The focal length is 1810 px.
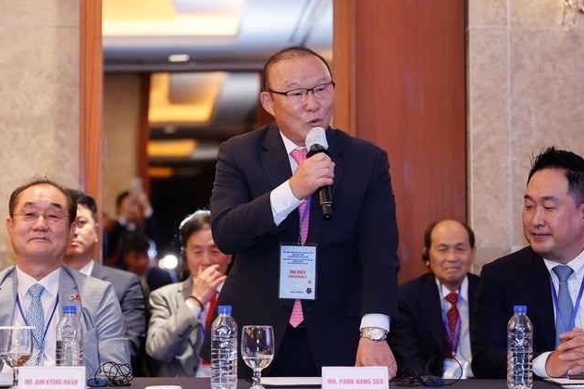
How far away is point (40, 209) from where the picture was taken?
5.93 m

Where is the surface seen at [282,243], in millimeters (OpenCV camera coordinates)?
(-26, 139, 5187)

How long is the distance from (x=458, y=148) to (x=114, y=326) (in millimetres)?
3156

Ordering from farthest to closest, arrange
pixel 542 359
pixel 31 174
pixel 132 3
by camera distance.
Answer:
1. pixel 132 3
2. pixel 31 174
3. pixel 542 359

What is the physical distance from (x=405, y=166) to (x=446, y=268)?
2.17ft

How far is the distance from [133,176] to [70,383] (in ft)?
52.9

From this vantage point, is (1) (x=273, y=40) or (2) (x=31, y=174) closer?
(2) (x=31, y=174)

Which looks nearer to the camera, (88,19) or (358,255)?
(358,255)

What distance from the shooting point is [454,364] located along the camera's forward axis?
7755mm

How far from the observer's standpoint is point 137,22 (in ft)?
53.9

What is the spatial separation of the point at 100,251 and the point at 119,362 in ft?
9.77

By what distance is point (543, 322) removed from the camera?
5.64 m

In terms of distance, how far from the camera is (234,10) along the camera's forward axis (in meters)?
15.5

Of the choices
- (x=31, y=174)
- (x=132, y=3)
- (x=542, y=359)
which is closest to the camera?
(x=542, y=359)

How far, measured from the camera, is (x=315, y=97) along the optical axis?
516 centimetres

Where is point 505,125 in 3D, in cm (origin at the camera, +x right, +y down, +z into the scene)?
(101, -32, 853)

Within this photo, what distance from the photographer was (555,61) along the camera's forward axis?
8581 millimetres

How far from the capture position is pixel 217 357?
4.58 m

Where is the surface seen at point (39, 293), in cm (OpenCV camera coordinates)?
(-82, 32, 587)

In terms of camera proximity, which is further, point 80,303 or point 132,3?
point 132,3

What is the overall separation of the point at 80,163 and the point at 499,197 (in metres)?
1.96

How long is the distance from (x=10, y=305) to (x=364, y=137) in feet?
10.2

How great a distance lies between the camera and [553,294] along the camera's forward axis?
5708 mm
